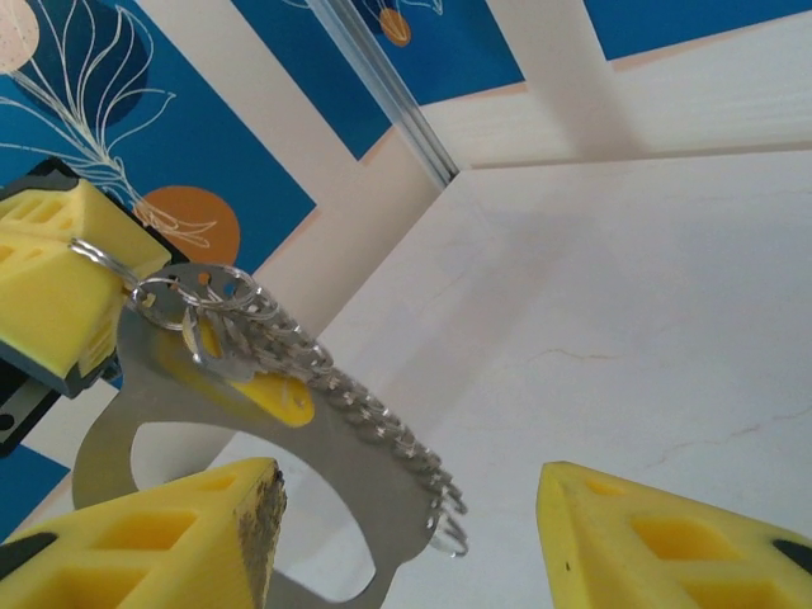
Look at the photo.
L/R offset to the yellow-headed key at 267,388 from the tips?
(A) 4.2 centimetres left (B) 4.2 centimetres right
A
Would the yellow-headed key at 267,388 remain out ahead of the end effector after it moves 2 centimetres forward?
(A) Yes (B) No
A
